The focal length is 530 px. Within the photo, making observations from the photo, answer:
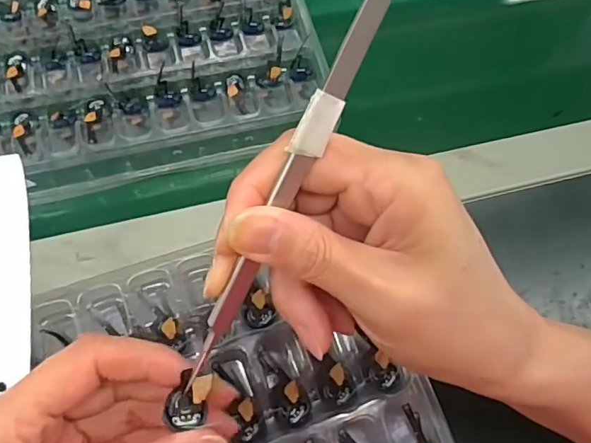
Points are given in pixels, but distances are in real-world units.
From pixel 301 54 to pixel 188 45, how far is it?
0.273 feet

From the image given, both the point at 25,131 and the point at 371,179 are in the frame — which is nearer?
the point at 371,179

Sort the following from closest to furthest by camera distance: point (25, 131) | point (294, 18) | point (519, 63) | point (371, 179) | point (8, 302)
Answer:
point (371, 179) < point (8, 302) < point (25, 131) < point (294, 18) < point (519, 63)

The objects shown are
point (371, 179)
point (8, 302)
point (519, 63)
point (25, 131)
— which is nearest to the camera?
point (371, 179)

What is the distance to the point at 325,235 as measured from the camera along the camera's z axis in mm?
173

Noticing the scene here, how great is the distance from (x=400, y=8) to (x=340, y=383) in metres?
0.642

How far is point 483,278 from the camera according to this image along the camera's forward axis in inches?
7.05

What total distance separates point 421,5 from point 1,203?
0.654 meters

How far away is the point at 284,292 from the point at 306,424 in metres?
0.106

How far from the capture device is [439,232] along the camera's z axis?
172 millimetres

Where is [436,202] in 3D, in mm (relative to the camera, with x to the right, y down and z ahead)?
(46, -6, 172)

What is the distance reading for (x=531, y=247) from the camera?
15.21 inches

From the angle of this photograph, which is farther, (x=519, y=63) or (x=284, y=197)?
(x=519, y=63)

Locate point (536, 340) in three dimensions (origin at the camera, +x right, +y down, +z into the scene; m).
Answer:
(0.088, 0.043, 0.198)

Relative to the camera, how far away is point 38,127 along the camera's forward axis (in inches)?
13.64

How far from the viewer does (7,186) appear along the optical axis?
0.259 meters

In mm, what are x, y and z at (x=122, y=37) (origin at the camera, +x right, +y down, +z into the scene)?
(-126, -135, 376)

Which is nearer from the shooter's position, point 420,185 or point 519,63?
point 420,185

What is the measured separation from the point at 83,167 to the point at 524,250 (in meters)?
0.315

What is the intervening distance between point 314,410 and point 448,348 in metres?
0.110

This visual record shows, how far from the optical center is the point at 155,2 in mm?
389

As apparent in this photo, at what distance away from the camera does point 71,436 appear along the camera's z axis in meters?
0.206

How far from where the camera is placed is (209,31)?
384mm
